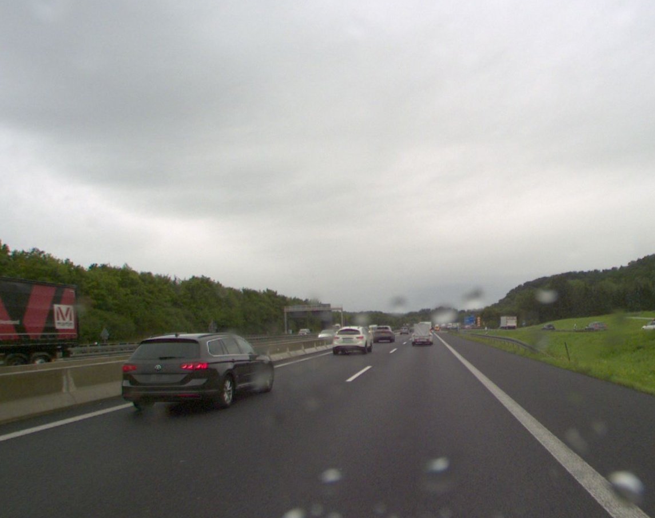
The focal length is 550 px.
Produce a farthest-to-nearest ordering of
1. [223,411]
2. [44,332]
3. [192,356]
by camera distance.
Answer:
[44,332] > [223,411] > [192,356]

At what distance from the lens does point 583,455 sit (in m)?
5.71

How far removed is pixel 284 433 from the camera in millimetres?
8131

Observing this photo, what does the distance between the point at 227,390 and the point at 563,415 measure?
6.31 meters

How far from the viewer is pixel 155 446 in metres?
7.71

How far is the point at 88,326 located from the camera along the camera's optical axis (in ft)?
90.6

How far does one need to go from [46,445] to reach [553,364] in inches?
697

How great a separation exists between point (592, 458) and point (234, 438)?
4.75m

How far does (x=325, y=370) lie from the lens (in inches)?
787

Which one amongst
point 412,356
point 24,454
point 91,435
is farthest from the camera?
point 412,356

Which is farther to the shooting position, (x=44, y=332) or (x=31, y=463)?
(x=44, y=332)

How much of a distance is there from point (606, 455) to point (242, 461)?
419cm

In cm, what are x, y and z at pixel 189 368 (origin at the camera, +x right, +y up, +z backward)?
(-227, -188, -984)

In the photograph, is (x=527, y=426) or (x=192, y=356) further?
(x=192, y=356)

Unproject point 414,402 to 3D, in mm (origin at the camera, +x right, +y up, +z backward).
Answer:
(1789, -2832, -10799)

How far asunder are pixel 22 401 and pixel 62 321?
53.3 feet

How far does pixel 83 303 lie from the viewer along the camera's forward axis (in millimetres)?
27618

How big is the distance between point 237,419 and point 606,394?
760 cm

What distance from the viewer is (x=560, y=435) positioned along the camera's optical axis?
7002 mm

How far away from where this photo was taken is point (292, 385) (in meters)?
15.0

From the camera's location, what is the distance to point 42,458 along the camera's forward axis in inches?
281

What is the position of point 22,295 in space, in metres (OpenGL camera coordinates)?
(-11.50, -1.55, -23.91)

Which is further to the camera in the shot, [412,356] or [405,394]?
[412,356]
